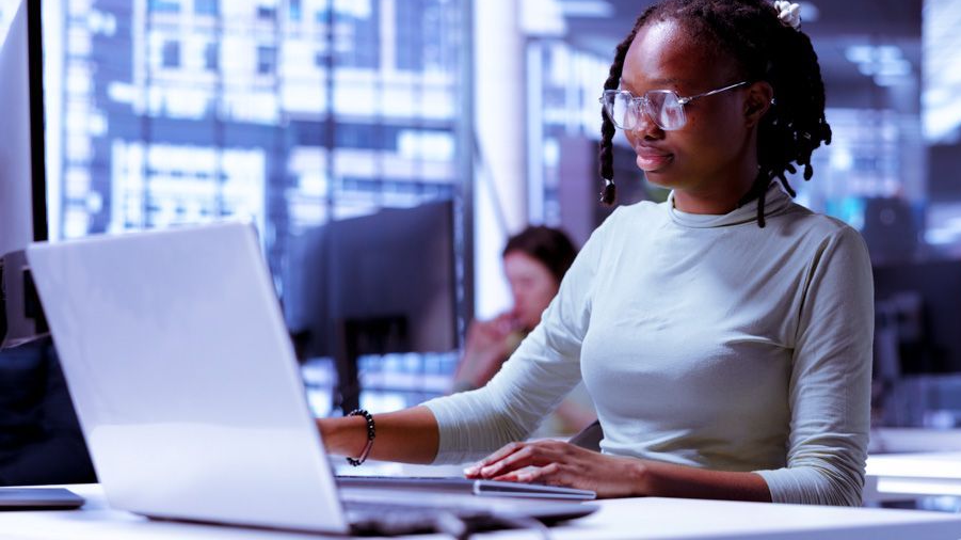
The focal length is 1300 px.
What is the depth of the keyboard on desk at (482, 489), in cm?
113.4
